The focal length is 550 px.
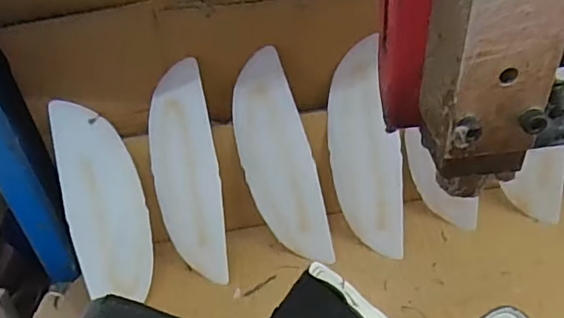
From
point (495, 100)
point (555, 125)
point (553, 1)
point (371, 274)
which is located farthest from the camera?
point (371, 274)

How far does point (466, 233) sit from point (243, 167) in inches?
9.60

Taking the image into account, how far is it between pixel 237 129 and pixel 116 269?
17.8 centimetres

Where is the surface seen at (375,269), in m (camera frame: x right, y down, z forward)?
(0.094, 0.111, 0.553)

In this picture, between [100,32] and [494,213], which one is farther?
[494,213]

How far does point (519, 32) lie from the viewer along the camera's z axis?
174 millimetres

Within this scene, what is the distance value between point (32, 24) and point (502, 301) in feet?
1.598

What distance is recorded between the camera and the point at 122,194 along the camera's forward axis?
0.538 metres

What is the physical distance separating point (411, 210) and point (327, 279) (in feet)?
0.888

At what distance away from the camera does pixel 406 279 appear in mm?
544

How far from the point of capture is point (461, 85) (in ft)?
0.607

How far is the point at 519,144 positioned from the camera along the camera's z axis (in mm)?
205

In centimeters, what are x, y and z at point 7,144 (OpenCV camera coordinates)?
(-23.5, -1.2, 47.0)

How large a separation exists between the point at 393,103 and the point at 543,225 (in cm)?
42.7

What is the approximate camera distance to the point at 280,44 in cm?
50.8

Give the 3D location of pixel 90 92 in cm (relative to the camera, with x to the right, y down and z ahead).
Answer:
(-18.1, -6.2, 51.9)

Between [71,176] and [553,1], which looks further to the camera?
[71,176]

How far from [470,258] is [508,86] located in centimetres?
40.5

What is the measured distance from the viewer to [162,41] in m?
0.501

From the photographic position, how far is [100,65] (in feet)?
1.673

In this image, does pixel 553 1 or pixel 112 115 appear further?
pixel 112 115

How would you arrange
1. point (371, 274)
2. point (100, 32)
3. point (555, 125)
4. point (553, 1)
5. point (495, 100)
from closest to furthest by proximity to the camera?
1. point (553, 1)
2. point (495, 100)
3. point (555, 125)
4. point (100, 32)
5. point (371, 274)

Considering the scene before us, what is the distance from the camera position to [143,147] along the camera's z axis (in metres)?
0.549
